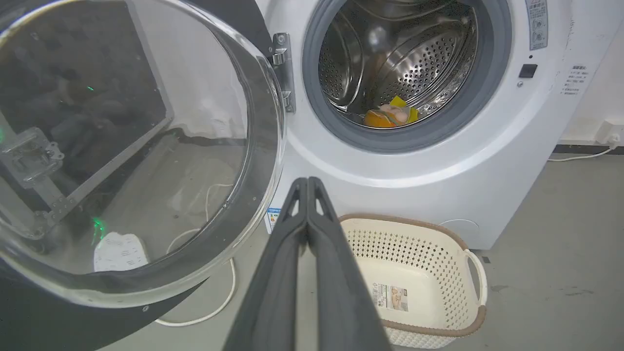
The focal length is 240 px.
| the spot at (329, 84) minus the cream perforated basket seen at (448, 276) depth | 26.2cm |
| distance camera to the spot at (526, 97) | 40.2cm |
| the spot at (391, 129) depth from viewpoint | 52.1cm |
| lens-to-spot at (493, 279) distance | 58.9cm |
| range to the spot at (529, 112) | 40.7cm |
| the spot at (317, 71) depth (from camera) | 42.6cm |
